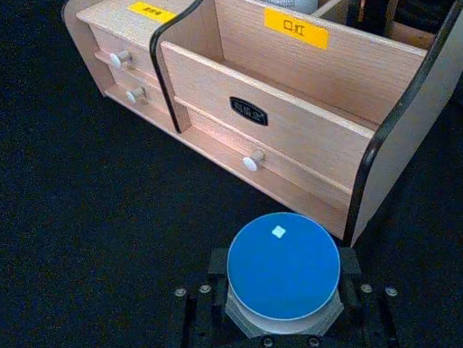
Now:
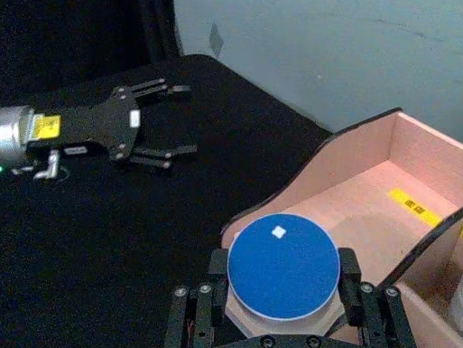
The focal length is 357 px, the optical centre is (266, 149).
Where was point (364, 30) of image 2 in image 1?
out of view
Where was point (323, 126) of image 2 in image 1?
out of view
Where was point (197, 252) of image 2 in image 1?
[61, 77]
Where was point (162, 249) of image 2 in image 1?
[24, 84]
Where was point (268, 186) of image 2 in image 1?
hidden
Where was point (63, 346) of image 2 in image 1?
out of view
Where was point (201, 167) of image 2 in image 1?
[51, 21]
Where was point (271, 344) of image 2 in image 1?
on the gripper
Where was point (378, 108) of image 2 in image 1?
out of view
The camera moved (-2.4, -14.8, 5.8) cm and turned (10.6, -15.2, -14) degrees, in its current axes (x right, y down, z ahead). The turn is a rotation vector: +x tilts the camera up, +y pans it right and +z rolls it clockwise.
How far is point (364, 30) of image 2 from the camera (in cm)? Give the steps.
Match in image 1: out of view, so can't triangulate
Depth by eye: about 42.3 cm
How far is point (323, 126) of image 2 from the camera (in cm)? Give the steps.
Match in image 1: out of view, so can't triangulate
Depth by eye: about 56.6 cm
